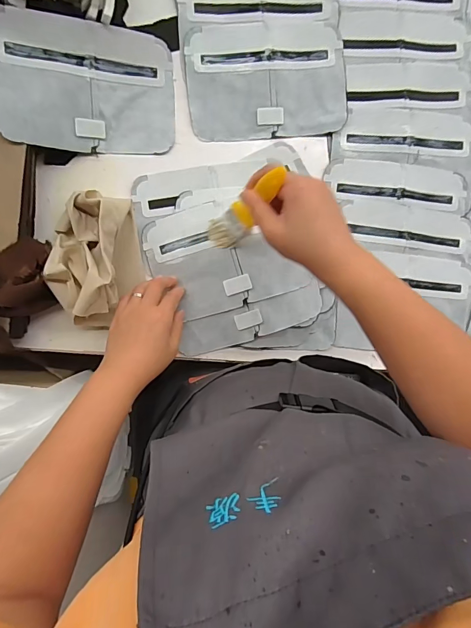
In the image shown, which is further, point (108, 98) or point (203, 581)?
point (108, 98)

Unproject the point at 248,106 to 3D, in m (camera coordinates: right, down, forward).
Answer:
(0.015, -0.256, 0.470)

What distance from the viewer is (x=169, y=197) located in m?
0.469

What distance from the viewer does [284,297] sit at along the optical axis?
474 mm

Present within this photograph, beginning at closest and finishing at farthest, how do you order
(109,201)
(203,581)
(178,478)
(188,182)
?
(203,581) < (178,478) < (109,201) < (188,182)

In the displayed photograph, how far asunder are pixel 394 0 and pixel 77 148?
43.0 cm

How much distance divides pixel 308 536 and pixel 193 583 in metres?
0.054

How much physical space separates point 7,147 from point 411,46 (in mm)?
500

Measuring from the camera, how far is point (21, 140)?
405mm

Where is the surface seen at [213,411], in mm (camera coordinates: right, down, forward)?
(-22, 97, 378)

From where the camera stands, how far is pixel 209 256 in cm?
46.8

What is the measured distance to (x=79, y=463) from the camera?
0.332m

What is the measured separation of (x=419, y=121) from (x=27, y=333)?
1.831ft

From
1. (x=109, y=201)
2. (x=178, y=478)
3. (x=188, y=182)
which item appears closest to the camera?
(x=178, y=478)

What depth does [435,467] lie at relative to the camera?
0.198 m

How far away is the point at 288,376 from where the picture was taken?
39.4 cm

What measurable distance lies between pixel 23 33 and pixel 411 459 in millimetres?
518

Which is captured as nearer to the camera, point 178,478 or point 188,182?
point 178,478

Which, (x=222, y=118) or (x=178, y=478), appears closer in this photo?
(x=178, y=478)

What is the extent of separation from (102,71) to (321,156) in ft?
0.910

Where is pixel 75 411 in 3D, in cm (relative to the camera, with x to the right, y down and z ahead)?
(-14.8, 9.0, 35.3)

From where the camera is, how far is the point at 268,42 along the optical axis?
45.7cm

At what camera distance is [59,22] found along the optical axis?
401 mm
